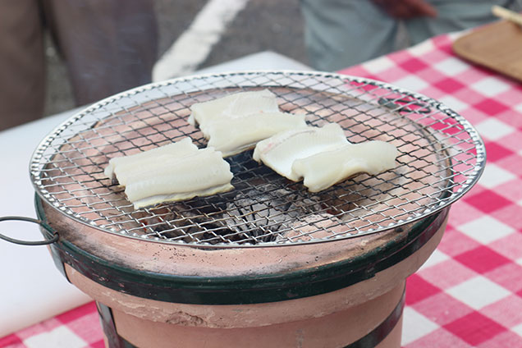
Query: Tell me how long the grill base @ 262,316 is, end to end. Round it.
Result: 20 centimeters.
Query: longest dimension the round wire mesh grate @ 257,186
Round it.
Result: 35 centimeters.
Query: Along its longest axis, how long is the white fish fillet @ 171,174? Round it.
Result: 9 centimeters.
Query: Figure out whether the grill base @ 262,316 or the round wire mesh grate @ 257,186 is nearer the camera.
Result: The grill base.
